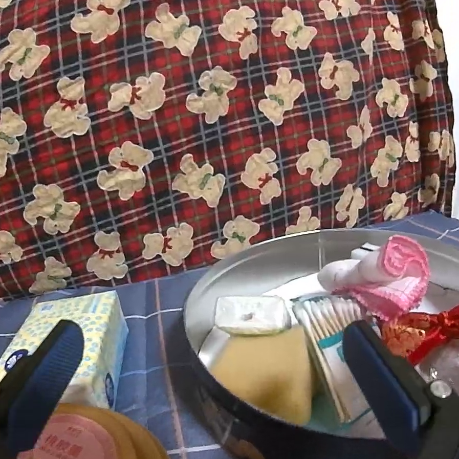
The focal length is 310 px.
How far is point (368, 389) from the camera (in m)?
0.083
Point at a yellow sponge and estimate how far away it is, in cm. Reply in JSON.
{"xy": [262, 370], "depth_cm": 17.5}
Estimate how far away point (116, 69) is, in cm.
33.7
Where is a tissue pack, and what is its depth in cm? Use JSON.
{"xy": [100, 339], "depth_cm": 22.1}
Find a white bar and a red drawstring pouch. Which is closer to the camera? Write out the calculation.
White bar: at (252, 315), depth ≈ 21.4 cm
Red drawstring pouch: at (431, 329), depth ≈ 17.6 cm
Depths: 17.6 < 21.4
Closer: red drawstring pouch
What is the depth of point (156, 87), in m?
0.360
